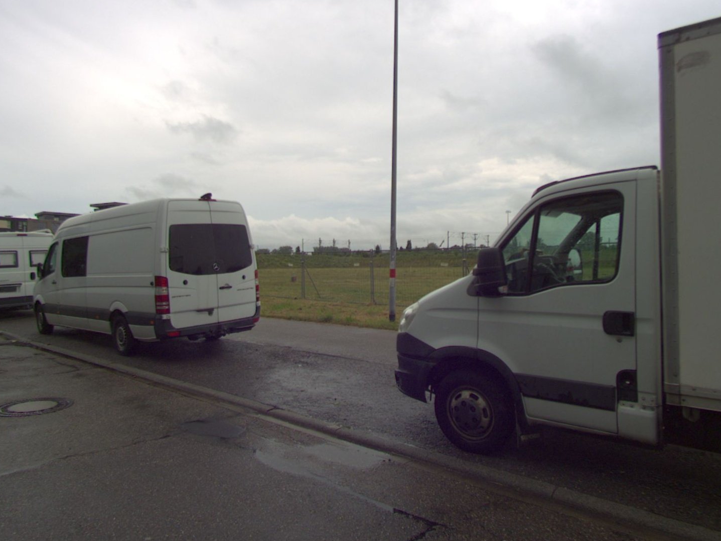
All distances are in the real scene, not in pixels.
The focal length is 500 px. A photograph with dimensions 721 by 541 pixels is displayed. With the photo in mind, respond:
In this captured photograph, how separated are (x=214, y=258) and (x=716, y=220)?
6.88 m

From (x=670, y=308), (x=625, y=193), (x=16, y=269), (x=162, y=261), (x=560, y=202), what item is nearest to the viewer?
(x=670, y=308)

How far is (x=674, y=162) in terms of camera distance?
3717mm

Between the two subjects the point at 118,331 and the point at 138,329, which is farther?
the point at 118,331

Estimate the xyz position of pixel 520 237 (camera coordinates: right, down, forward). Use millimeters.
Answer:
(1235, -249, 3946)

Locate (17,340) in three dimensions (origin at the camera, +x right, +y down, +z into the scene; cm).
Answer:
(-754, 149, 1074)

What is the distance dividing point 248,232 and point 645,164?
21.8 ft

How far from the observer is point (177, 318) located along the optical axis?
770cm

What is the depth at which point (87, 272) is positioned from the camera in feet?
30.6

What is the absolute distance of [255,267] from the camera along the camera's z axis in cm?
890

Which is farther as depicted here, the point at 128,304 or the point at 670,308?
the point at 128,304

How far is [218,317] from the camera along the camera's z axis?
8.21m

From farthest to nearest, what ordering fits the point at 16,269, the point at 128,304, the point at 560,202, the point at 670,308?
the point at 16,269 > the point at 128,304 > the point at 560,202 > the point at 670,308

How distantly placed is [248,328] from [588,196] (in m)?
6.20

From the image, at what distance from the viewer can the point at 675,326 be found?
123 inches

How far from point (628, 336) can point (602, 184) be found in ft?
3.34

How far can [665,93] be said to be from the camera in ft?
10.7

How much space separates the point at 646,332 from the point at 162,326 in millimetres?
6509

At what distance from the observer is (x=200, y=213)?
805 cm

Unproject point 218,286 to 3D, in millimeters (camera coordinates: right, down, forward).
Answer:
(-2366, 260, 8181)

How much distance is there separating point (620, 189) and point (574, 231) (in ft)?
1.29

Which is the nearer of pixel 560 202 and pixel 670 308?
pixel 670 308

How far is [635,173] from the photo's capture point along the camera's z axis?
342 cm
